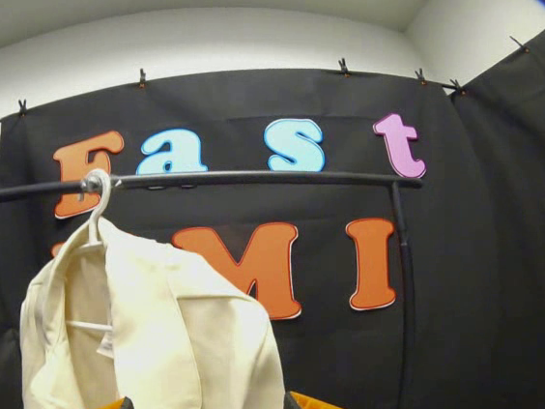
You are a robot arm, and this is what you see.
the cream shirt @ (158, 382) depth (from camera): 188 millimetres.
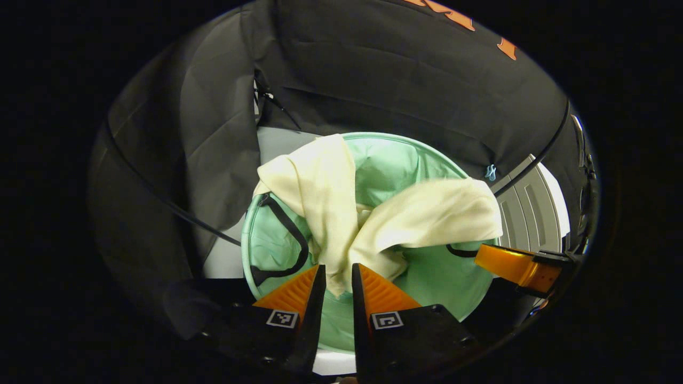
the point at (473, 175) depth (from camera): 985 millimetres.
